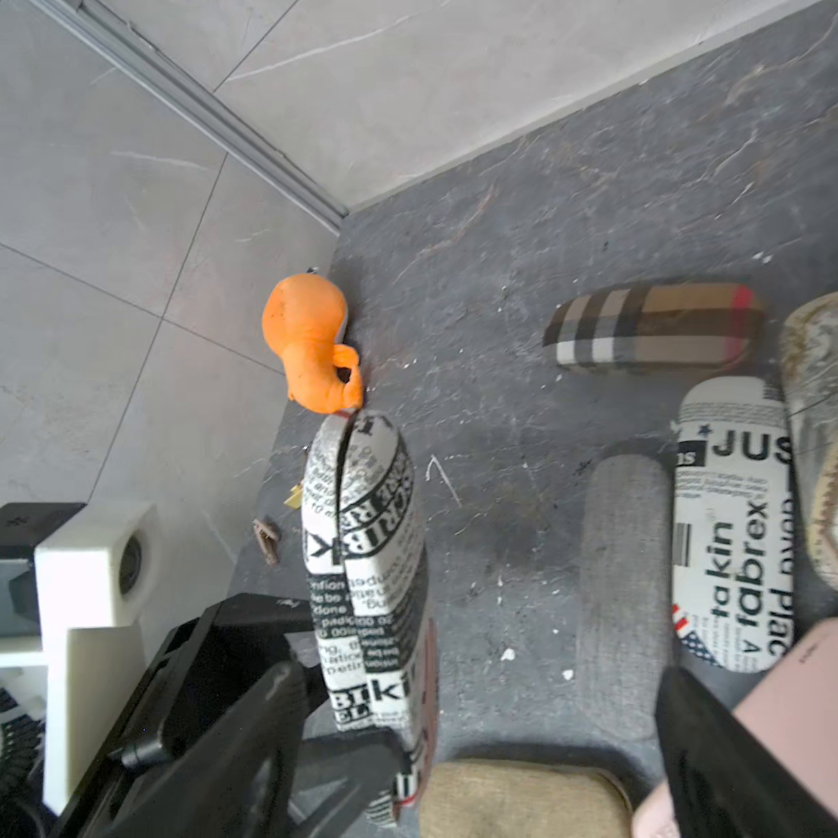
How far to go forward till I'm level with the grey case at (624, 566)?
16.4 centimetres more.
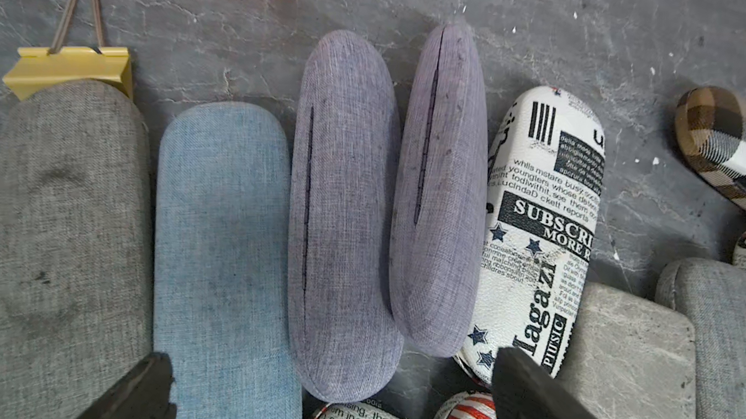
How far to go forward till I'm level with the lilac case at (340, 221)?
6.5 centimetres more.
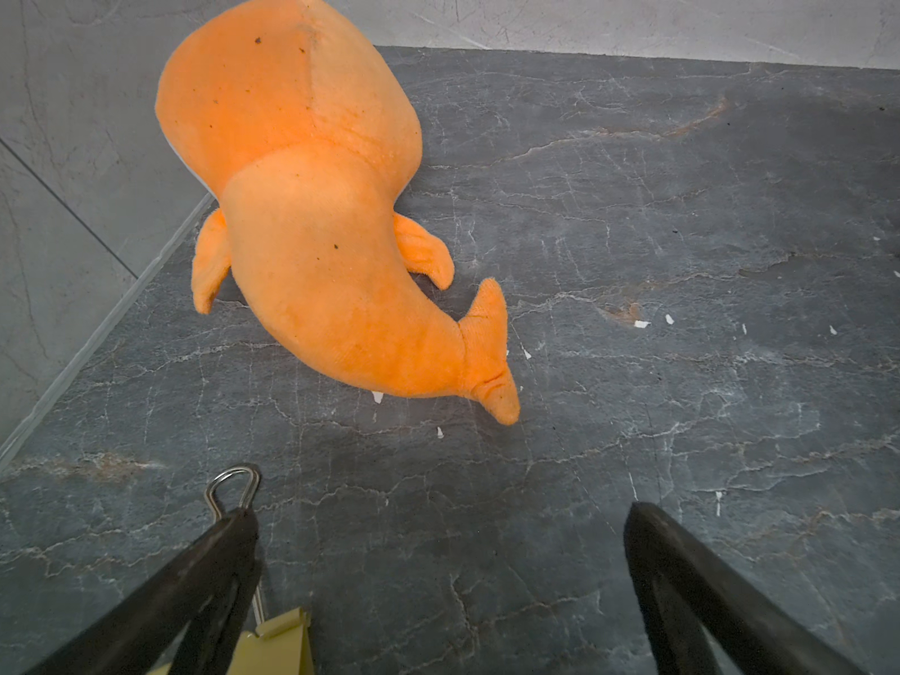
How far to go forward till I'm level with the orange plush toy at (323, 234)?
8.3 centimetres more.
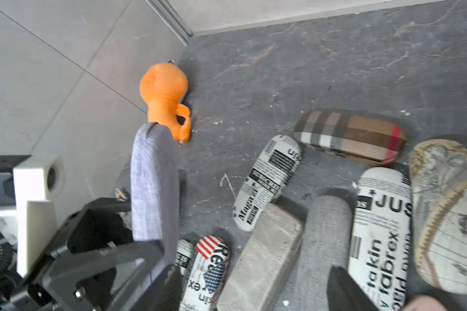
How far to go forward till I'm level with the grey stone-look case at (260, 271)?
16.6 centimetres more.
